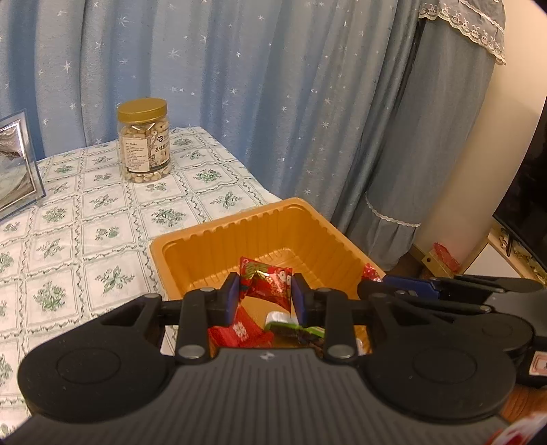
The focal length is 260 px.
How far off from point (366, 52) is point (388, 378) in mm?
1170

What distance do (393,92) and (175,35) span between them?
36.86 inches

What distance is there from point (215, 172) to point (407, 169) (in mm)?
900

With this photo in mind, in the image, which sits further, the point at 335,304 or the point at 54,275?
the point at 54,275

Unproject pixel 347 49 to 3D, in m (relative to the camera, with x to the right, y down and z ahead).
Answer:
(0.340, -0.706, 0.869)

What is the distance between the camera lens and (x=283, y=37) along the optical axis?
2.170 ft

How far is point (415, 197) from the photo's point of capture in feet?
3.489

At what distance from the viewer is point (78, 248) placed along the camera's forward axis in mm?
290

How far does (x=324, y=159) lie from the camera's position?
3.935 feet

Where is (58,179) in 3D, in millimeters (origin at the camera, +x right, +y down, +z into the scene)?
(-436, -78, 399)

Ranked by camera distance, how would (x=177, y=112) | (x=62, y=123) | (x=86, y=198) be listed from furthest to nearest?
1. (x=177, y=112)
2. (x=62, y=123)
3. (x=86, y=198)

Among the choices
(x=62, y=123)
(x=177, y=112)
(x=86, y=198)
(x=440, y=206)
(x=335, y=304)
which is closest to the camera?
(x=335, y=304)

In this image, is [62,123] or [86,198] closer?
[86,198]

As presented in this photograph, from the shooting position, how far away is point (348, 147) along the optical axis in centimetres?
113.7

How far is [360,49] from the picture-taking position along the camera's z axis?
2.844 feet

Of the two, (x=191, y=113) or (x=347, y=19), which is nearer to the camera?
(x=191, y=113)

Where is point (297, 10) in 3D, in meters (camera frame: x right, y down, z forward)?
(0.095, -0.630, 0.586)

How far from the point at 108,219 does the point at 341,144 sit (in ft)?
3.458

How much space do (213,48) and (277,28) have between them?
0.227 meters

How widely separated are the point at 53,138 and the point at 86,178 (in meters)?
0.210

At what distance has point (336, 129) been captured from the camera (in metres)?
1.106

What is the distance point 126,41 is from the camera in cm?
47.4

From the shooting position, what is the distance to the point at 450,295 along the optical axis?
0.150m
